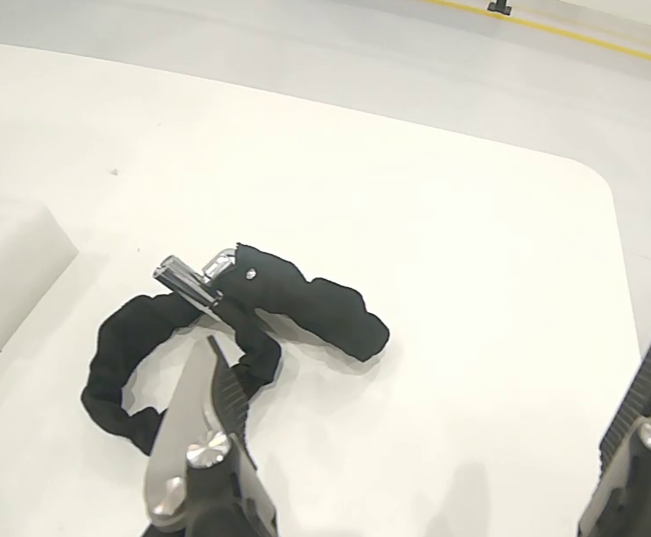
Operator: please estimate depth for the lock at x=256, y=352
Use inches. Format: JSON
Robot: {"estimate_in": 10.7}
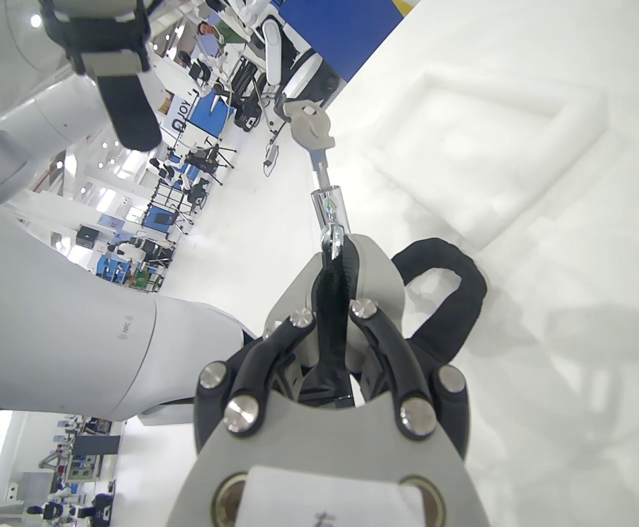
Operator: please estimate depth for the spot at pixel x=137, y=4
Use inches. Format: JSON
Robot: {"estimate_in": 4.1}
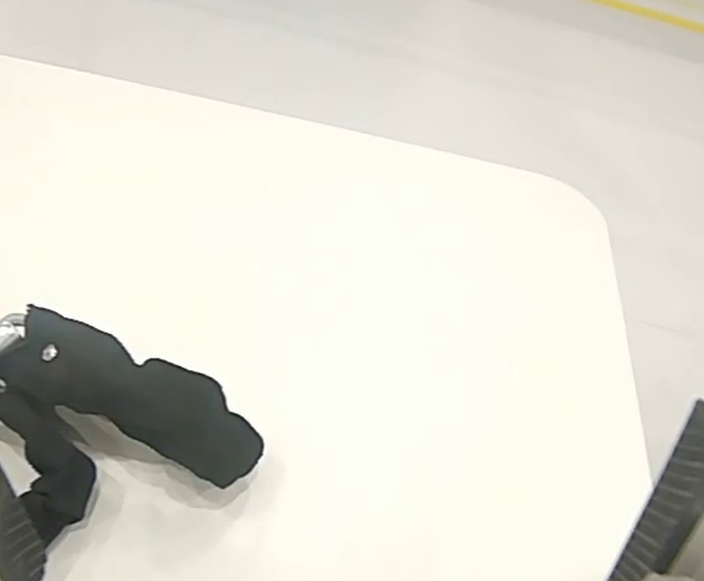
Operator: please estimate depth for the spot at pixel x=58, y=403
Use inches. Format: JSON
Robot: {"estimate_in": 9.9}
